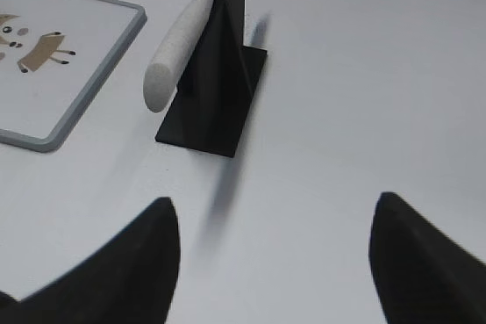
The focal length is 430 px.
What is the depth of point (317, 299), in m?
0.339
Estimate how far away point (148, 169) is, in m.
0.395
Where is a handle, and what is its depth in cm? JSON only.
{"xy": [180, 45], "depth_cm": 29.0}
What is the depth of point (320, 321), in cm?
33.0
